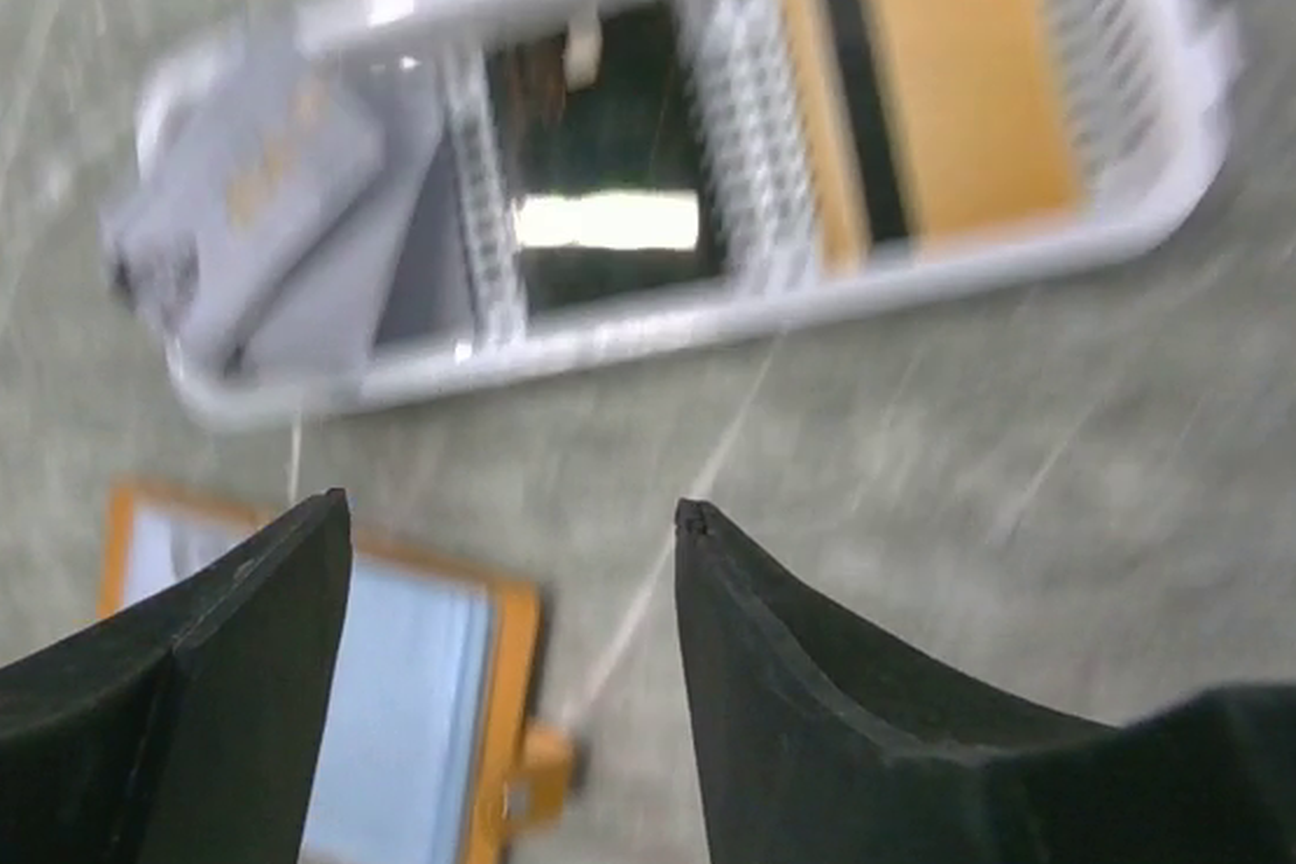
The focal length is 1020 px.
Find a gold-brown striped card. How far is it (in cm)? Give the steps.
Location: (928, 73)
Opposite edges: (800, 97), (1053, 53)
Size in pixels = √((1053 − 800)² + (97 − 53)²) = 257 px
Actual size ≈ 6.0 cm
Distance = focal length × actual size / size in pixels = 1020 × 6.0 / 257 = 23.8 cm
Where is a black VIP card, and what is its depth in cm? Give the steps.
Location: (603, 159)
Opposite edges: (585, 71), (629, 293)
Size in pixels = √((629 − 585)² + (293 − 71)²) = 226 px
Actual size ≈ 6.3 cm
Distance = focal length × actual size / size in pixels = 1020 × 6.3 / 226 = 28.4 cm
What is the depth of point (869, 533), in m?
0.273
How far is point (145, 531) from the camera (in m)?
0.339
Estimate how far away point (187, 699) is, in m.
0.084
